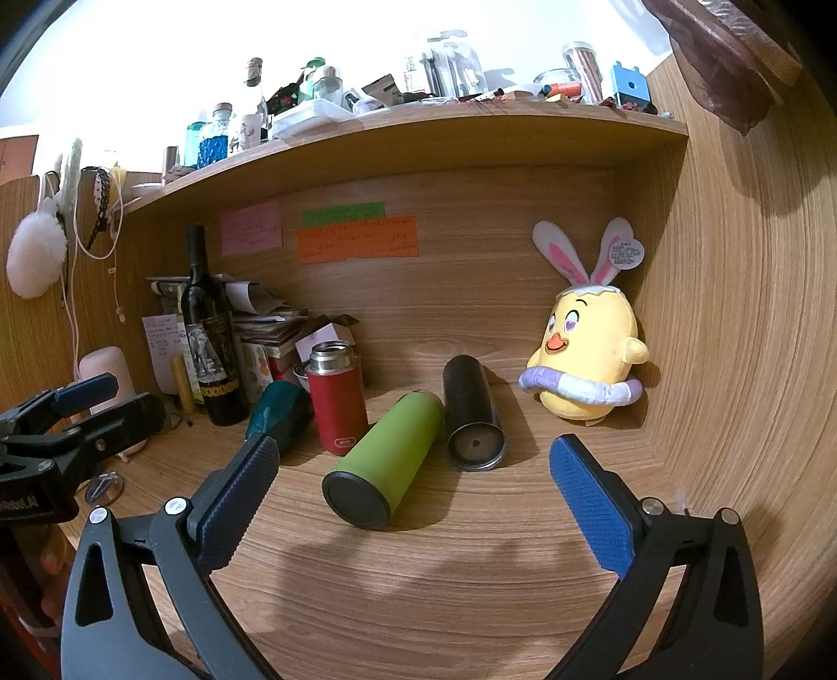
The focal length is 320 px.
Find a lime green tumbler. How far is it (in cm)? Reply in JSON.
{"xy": [370, 480], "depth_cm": 23.9}
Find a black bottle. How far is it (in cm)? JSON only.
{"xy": [204, 308], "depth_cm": 38.1}
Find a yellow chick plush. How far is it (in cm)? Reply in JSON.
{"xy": [579, 366], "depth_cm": 34.0}
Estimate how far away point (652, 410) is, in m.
0.32
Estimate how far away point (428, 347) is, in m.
0.54
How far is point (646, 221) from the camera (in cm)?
31.0
